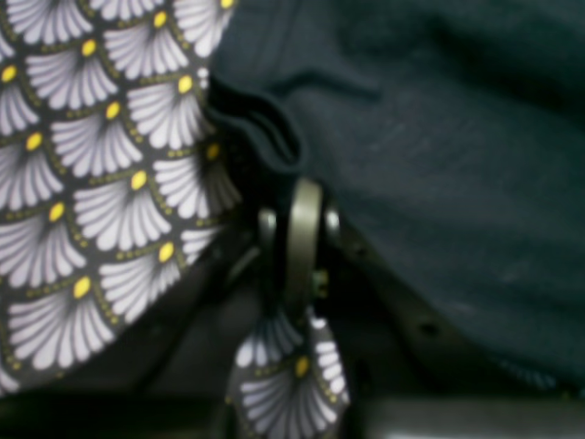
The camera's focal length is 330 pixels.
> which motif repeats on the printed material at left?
white fan or scallop shapes
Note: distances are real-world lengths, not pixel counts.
> Length of the straight line joining the spot at (34, 284) and the spot at (20, 109)?
Around 6.2cm
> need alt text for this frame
A close-up of a blurry gripper over a dark, folded piece of cloth.
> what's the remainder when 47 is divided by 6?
The remainder is 5, since 6 times 7 is 42.
> Between the point at (472, 182) and the spot at (424, 242), how far is it?
Around 3.1cm
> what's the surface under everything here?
It's a patterned fabric or sheet, mostly black and white with yellow dots.
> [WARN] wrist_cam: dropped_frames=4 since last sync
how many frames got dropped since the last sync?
4 frames
> Tell me the distance from the viewpoint to the spot at (424, 242).
Around 11.7cm
